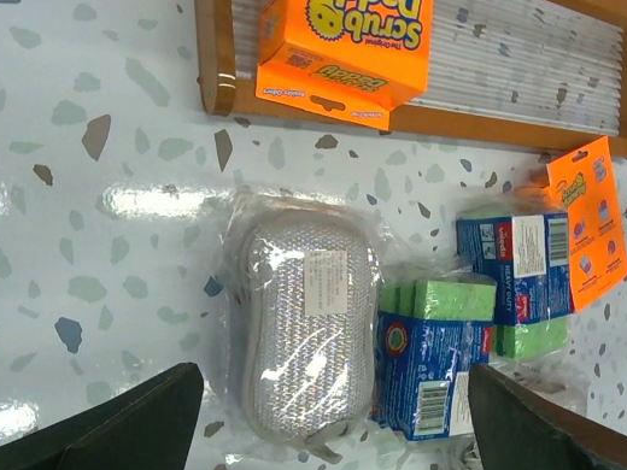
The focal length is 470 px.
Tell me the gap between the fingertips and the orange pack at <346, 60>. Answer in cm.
21.0 centimetres

